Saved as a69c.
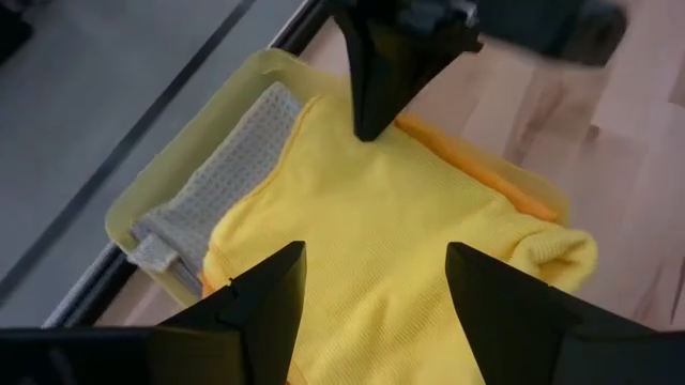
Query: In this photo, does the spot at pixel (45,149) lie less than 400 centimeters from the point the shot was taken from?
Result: Yes
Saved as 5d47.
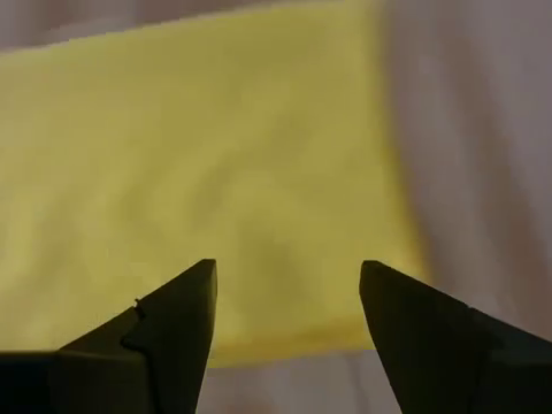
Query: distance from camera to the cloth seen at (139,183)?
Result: Around 20.2 centimeters
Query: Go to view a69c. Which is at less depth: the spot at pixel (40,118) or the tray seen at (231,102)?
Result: The tray seen at (231,102)
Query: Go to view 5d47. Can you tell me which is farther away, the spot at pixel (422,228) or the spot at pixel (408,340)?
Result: The spot at pixel (422,228)
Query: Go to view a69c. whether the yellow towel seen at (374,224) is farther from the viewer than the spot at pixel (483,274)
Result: Yes
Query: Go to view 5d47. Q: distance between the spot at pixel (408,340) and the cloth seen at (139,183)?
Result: Around 16.5 centimeters
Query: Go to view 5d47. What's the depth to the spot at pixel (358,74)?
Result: Around 21.5 centimeters
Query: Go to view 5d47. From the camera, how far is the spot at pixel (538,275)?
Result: Around 21.1 centimeters
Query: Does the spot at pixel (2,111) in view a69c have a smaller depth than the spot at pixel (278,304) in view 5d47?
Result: No
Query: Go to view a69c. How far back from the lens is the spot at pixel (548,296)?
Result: Around 6.9 centimeters
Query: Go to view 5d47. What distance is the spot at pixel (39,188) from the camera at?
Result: Around 19.9 centimeters
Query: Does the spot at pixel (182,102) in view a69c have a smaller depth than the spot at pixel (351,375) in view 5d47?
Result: No
